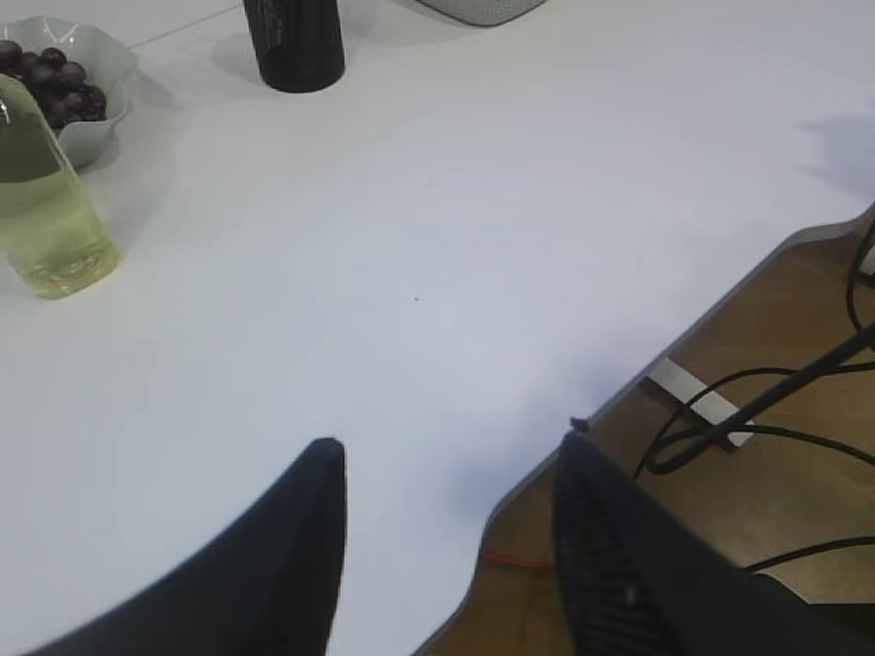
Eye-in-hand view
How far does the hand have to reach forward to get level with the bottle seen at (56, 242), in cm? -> 31.6 centimetres.
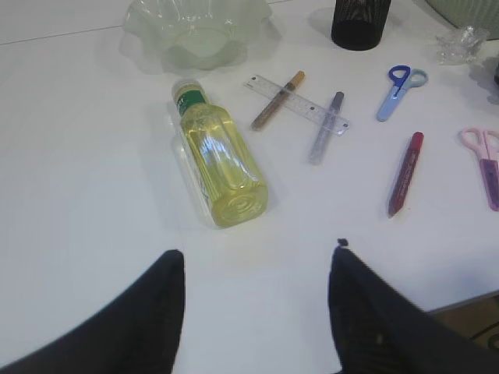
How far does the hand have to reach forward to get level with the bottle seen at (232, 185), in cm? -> 23.9 centimetres.
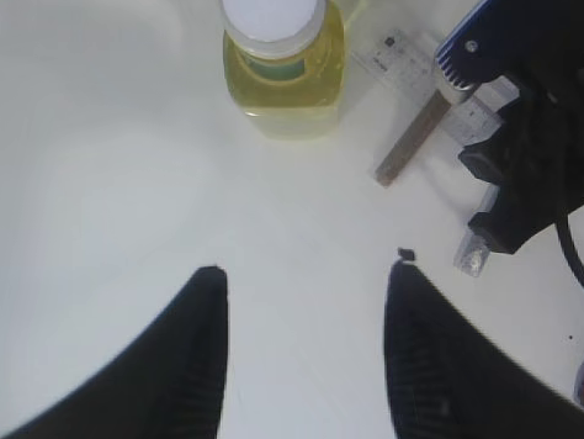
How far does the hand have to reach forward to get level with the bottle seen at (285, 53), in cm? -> 13.5 centimetres.
